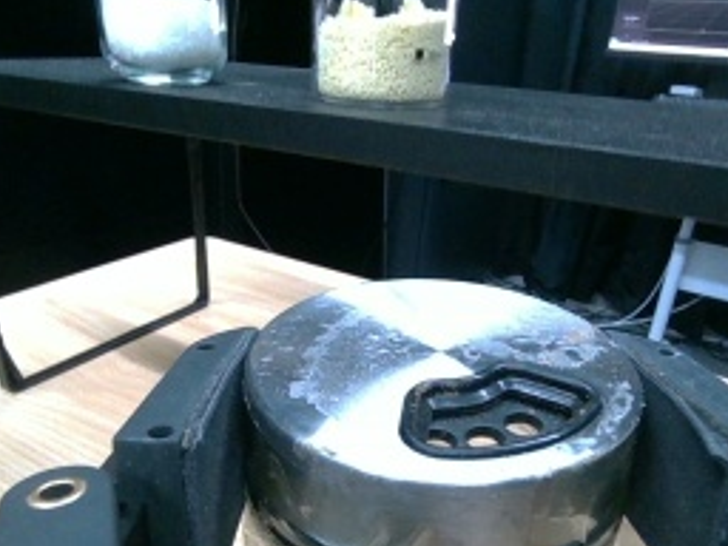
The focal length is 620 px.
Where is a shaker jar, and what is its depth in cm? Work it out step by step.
Position in the image: (163, 35)
Opposite edges: (100, 36), (226, 36)
Size in the image = 226 - 100 = 126 px
Real size ≈ 5.7 cm
Depth = focal length × real size / size in the image = 620 × 5.7 / 126 = 28.0 cm
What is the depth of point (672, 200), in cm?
17.2
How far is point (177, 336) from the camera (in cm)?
52.8
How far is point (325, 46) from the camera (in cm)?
24.4
